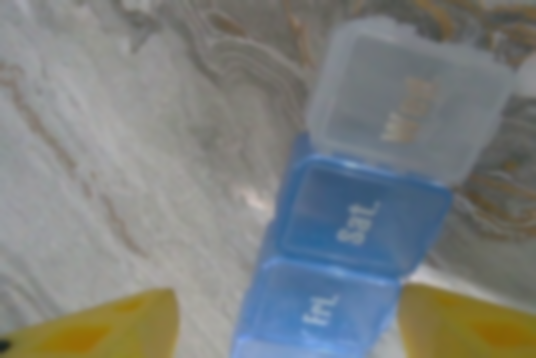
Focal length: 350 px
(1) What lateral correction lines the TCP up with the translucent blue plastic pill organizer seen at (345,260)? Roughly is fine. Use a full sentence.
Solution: Compared with the fingertips, the translucent blue plastic pill organizer seen at (345,260) sits off to the side by 15mm right.
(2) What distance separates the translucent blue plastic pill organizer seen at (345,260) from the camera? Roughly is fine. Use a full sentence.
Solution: The depth of the translucent blue plastic pill organizer seen at (345,260) is 92mm.
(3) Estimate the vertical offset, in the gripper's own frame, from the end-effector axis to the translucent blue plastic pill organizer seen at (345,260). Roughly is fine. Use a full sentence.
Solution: In gripper coordinates, the vertical delta from the gripper's pointing axis to the translucent blue plastic pill organizer seen at (345,260) is 11mm up.
